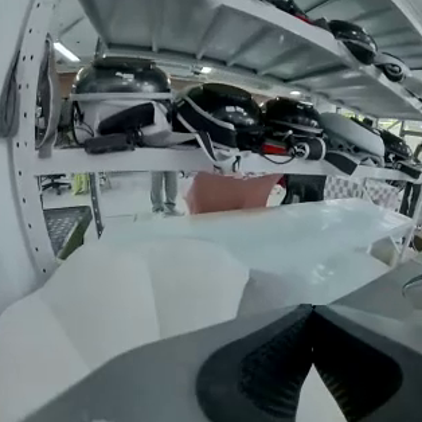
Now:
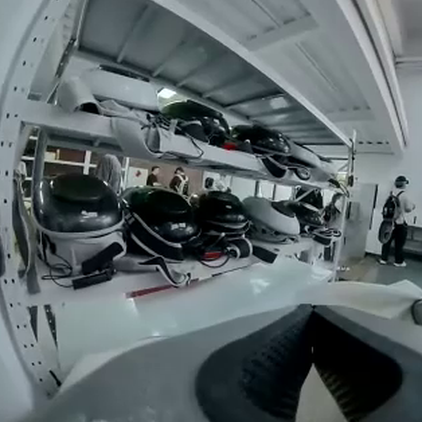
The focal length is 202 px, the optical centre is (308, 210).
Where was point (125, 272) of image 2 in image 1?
[159, 147]
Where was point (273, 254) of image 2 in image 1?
[351, 163]
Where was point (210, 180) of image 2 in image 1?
hidden
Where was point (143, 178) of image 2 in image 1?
hidden
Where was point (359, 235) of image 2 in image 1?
out of view
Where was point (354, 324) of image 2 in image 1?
on the gripper
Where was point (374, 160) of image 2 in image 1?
out of view
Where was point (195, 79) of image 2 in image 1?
out of view
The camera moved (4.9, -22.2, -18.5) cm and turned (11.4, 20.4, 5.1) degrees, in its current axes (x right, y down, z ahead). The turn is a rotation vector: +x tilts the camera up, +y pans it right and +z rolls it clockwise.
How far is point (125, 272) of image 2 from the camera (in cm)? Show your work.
Match in image 1: (159, 147)
Lens distortion: too large to triangulate
Estimated depth: about 44.9 cm
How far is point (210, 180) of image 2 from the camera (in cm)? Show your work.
Match in image 1: hidden, so can't triangulate
Estimated depth: about 441.4 cm
